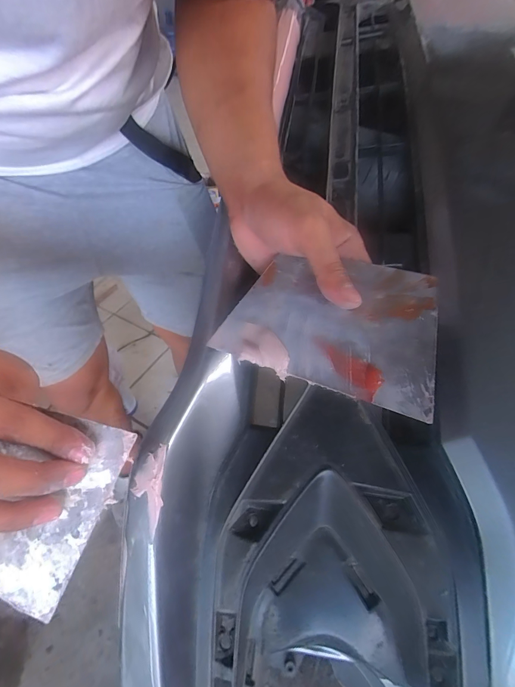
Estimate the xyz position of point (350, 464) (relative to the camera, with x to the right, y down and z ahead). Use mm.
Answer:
(65, 85, 235)

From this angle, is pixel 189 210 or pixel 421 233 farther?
pixel 189 210

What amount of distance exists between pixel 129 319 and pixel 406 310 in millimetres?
1348

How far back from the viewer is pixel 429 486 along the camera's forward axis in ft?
0.752

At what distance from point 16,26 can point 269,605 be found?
0.414m

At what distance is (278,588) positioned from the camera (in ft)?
0.824

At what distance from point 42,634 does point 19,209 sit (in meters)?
0.921

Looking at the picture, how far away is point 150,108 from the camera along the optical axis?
1.348 feet

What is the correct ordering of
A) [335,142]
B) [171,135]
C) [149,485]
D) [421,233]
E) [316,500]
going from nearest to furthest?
[149,485] < [316,500] < [421,233] < [335,142] < [171,135]

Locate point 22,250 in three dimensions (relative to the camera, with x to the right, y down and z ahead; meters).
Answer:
(-0.272, -0.107, 0.388)

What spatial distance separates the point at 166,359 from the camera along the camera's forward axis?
3.949ft

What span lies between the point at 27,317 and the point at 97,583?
74.3 centimetres

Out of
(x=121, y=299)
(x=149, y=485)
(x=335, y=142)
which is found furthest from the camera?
(x=121, y=299)

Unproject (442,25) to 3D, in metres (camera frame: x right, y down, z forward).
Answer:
(0.243, -0.417, 0.440)

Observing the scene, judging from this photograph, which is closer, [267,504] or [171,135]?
[267,504]

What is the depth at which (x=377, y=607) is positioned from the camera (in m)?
0.236

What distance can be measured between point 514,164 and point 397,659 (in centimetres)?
40.4

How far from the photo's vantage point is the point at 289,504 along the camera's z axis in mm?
237

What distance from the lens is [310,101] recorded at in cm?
44.8

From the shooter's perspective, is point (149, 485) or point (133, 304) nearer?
point (149, 485)

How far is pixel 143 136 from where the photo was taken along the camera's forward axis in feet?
1.335

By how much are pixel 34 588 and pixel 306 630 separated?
18.3 cm

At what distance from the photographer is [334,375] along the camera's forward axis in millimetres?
203
